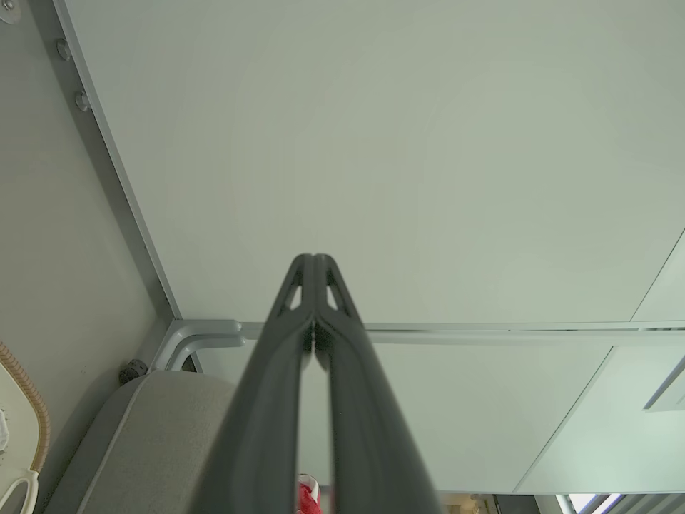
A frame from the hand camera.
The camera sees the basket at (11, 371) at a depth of 340 mm.
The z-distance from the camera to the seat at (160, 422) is 594 mm.
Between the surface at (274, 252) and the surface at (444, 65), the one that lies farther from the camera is the surface at (274, 252).
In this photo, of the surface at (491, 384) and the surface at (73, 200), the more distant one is the surface at (491, 384).
